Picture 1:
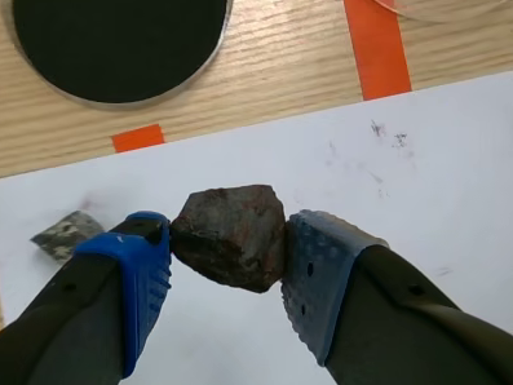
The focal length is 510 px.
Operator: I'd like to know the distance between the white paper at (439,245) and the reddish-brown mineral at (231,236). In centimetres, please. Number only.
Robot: 11.7
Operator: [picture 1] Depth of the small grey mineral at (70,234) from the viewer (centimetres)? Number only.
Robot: 18.1
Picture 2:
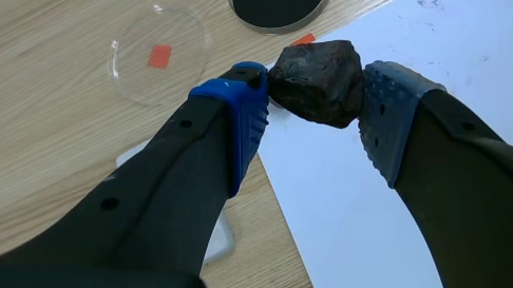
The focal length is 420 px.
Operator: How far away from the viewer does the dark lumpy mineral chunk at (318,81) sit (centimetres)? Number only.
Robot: 13.4
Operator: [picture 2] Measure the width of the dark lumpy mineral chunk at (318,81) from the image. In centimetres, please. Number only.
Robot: 3.2
